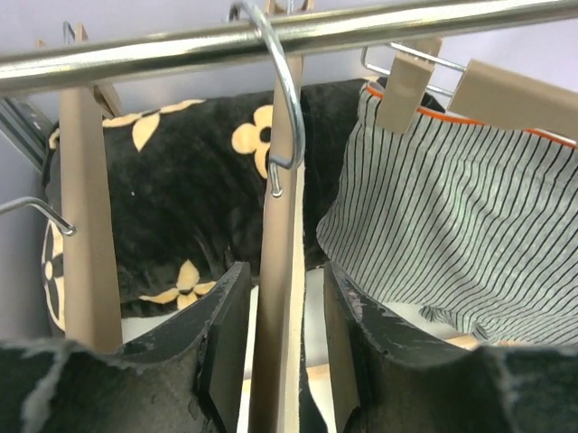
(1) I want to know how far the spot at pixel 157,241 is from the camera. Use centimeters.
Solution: about 50.3 centimeters
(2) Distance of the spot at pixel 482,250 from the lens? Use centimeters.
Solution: about 28.3 centimeters
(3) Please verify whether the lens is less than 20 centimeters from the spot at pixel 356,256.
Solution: no
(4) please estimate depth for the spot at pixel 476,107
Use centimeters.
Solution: about 19.8 centimeters
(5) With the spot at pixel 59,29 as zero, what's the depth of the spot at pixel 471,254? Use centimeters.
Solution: about -20.7 centimeters
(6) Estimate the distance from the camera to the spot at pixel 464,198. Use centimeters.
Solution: about 25.6 centimeters
